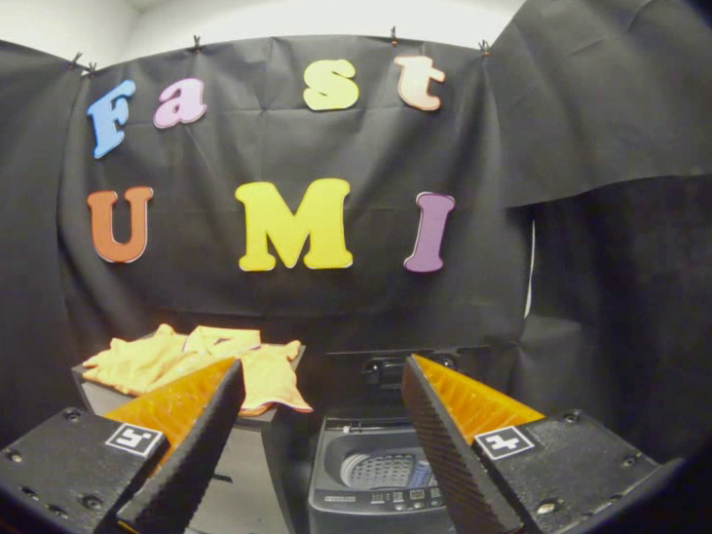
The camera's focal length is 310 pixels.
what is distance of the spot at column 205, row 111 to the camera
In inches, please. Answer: Close to 34.0 in.
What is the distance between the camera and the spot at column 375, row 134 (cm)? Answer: Roughly 91.6 cm from the viewpoint.
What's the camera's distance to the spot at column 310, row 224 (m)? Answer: The depth is 0.947 m.
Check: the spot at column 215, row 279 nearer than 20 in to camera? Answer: no
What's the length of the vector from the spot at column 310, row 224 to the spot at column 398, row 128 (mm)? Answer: The distance is about 458 mm.
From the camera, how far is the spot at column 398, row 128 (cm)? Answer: The camera is 90.8 cm from the spot at column 398, row 128.
